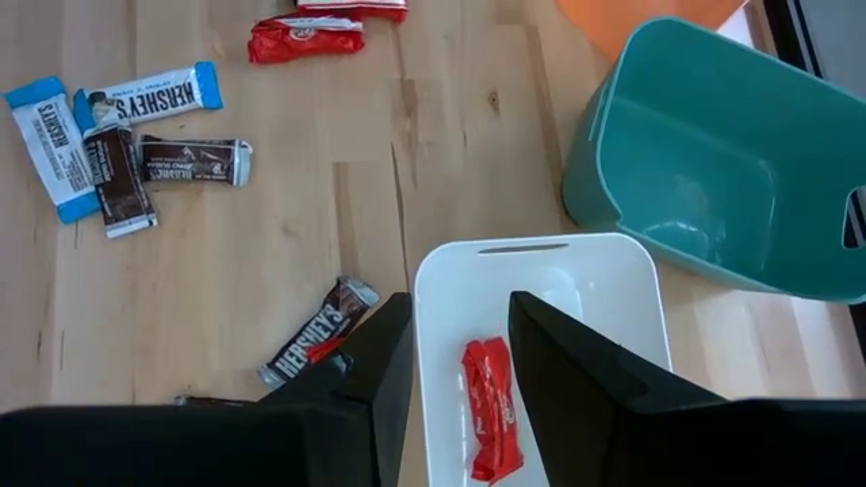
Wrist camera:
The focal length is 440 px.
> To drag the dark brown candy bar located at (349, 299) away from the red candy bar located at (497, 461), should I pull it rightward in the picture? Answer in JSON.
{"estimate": "no"}
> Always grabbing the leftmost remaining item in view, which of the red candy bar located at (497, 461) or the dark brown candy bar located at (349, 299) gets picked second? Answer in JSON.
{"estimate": "the red candy bar"}
